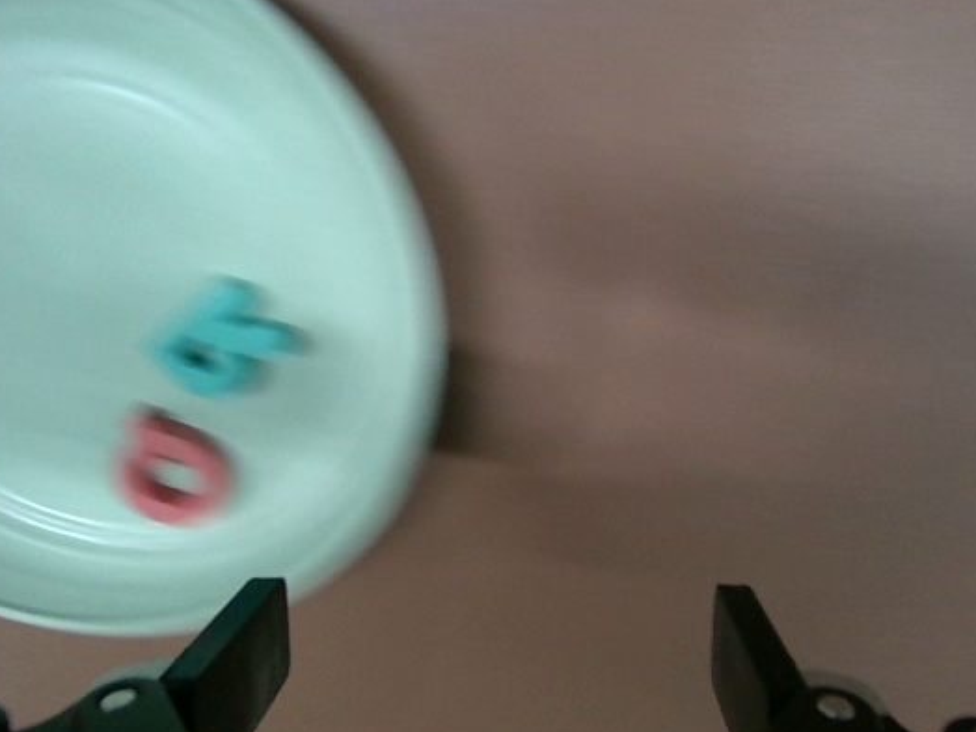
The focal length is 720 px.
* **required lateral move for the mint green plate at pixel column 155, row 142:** left
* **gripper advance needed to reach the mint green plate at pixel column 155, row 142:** 0.04 m
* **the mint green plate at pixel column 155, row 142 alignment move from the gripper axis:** 0.09 m left / 0.11 m up
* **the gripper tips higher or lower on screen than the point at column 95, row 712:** higher
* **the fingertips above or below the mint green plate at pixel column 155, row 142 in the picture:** below
